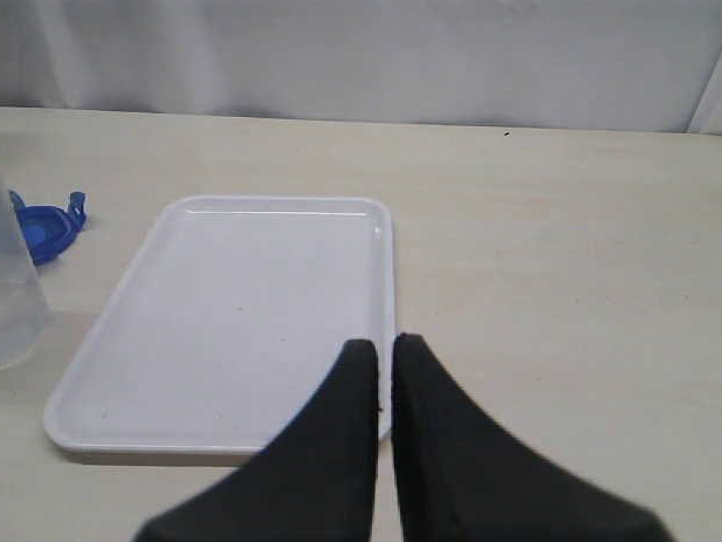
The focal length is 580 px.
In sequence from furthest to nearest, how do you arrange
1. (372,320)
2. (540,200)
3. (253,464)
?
(540,200), (372,320), (253,464)

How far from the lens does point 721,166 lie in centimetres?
60.5

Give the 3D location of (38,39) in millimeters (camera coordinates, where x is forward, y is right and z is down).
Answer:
(709, -400, -287)

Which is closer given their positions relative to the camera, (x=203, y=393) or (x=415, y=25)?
(x=203, y=393)

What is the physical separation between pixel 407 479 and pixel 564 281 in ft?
1.268

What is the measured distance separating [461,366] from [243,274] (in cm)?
18.5

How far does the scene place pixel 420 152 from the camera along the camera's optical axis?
0.634 meters

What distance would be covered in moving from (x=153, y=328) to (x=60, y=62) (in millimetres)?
499

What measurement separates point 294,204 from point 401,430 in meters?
0.442

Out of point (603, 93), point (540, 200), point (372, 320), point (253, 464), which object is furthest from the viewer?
point (603, 93)

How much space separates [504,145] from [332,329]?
35.5 centimetres

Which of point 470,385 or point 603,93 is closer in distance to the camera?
point 470,385

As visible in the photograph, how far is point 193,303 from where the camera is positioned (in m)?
0.426

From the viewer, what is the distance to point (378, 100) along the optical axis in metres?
0.690

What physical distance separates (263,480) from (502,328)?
35.8 centimetres

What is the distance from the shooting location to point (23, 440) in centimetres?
33.5

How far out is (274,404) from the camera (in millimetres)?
352

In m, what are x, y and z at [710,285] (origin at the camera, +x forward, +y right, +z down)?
(0.447, 0.268, 0.010)

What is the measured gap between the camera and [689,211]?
534 mm

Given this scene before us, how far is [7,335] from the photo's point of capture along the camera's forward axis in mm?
375

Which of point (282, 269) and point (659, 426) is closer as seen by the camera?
point (659, 426)

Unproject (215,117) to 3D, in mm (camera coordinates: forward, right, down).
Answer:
(719, -182, -193)

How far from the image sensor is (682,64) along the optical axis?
2.021 ft
